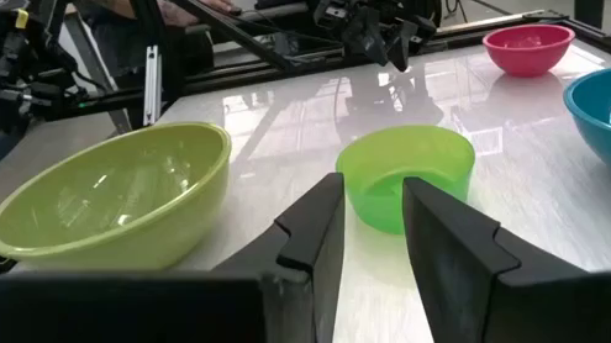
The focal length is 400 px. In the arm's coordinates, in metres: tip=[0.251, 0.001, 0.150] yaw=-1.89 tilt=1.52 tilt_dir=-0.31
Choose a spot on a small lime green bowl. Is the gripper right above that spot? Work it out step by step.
Small lime green bowl: pixel (426, 152)
Where the gripper would land: below the image
Gap right in the image ~ 0.053 m
Gap up in the image ~ 0.259 m
Image right, in the arm's axes = (cos(yaw), sin(yaw)) = (cos(-1.89), sin(-1.89)) = (-0.314, -0.949)
Image up, in the arm's axes = (-sin(yaw), cos(yaw)) = (0.949, -0.314)
Move = gap right * image right + gap up * image up = 0.053 * (-0.314, -0.949) + 0.259 * (0.949, -0.314) = (0.229, -0.132) m
Target = tip + move = (0.251, 0.001) + (0.229, -0.132) = (0.480, -0.131) m
Length of the move = sqrt(0.229**2 + (-0.132)**2) = 0.264 m
Lined up (within 0.02 m)? 0.264 >= 0.02, so no
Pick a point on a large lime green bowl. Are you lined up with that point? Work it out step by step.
Large lime green bowl: pixel (116, 211)
Where the gripper would land: below the image
Gap right in the image ~ -0.262 m
Gap up in the image ~ 0.239 m
Image right, in the arm's axes = (cos(yaw), sin(yaw)) = (cos(-1.89), sin(-1.89)) = (-0.314, -0.949)
Image up, in the arm's axes = (-sin(yaw), cos(yaw)) = (0.949, -0.314)
Move = gap right * image right + gap up * image up = -0.262 * (-0.314, -0.949) + 0.239 * (0.949, -0.314) = (0.309, 0.174) m
Target = tip + move = (0.251, 0.001) + (0.309, 0.174) = (0.560, 0.175) m
Length of the move = sqrt(0.309**2 + 0.174**2) = 0.355 m
Lined up (within 0.02 m)? 0.355 >= 0.02, so no
